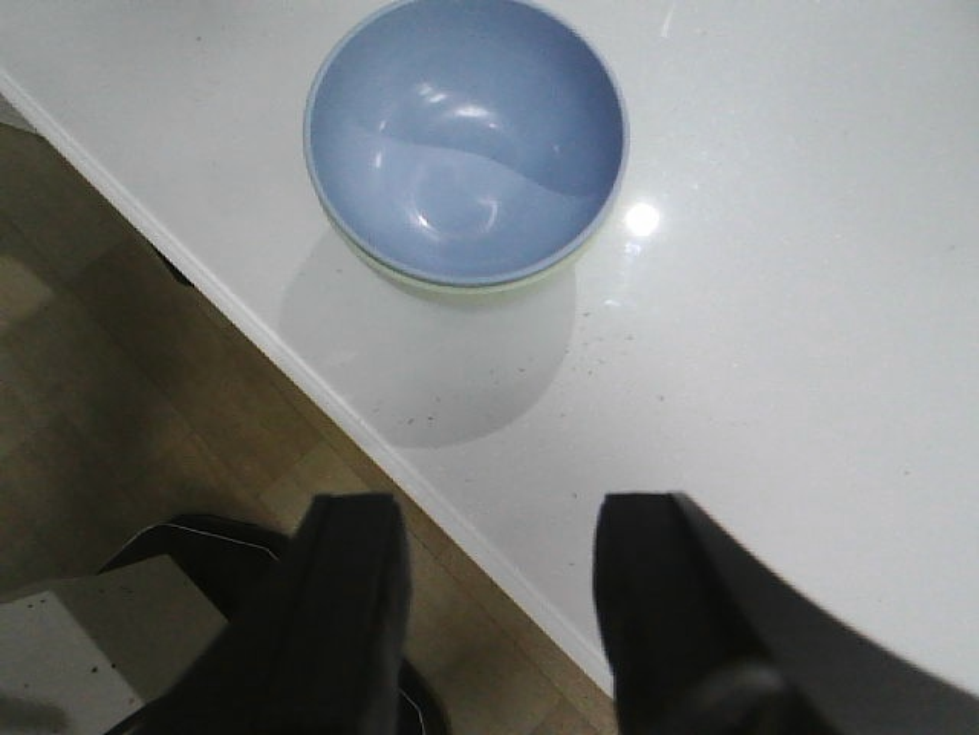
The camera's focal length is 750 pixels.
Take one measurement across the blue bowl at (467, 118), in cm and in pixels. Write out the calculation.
Real span: about 13.5 cm
Edges: (305, 143), (624, 143)
Apparent span = 624 - 305 = 319 px
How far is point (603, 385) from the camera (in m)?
0.354
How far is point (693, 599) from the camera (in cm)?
8.5
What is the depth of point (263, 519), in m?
1.094
